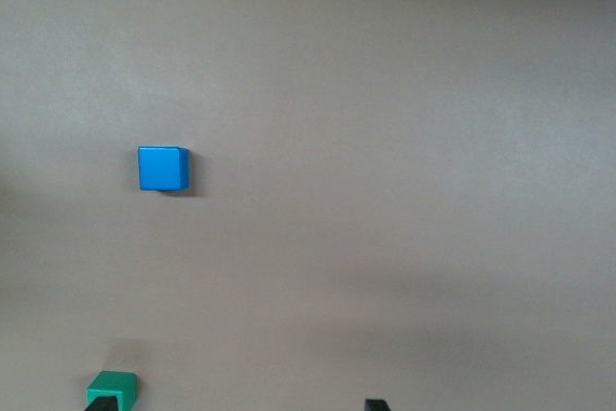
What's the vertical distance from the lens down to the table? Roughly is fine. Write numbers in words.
five hundred forty-one millimetres
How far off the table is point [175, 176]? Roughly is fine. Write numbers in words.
forty-eight millimetres
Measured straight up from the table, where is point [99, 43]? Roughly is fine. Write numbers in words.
zero millimetres
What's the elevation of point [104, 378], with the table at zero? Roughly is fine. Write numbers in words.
sixteen millimetres
